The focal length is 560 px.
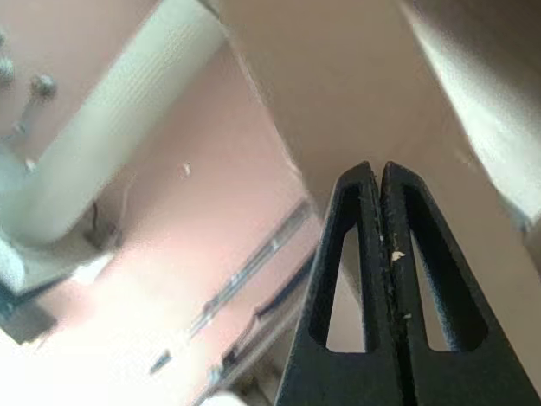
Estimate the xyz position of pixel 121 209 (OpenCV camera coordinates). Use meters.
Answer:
(-0.437, 0.020, 1.716)

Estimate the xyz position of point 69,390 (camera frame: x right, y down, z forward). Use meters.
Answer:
(-0.613, 0.579, 1.794)

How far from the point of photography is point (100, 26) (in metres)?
1.72

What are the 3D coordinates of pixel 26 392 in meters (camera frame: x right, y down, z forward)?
(-0.750, 0.587, 1.816)

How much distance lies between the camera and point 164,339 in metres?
1.73

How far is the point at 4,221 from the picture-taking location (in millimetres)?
1393

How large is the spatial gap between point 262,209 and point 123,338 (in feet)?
1.93

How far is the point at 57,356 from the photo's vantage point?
70.49 inches

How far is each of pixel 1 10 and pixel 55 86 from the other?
26.3 centimetres

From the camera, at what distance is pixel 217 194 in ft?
5.48

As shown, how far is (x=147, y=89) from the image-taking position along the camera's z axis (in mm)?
1335

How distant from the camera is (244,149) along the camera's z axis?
1.65 m

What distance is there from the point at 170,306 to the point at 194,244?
0.20 m

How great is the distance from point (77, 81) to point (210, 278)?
717 mm

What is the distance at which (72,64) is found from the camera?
1.74 metres

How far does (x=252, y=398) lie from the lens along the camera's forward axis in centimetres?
141.7

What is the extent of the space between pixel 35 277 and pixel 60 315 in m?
0.53
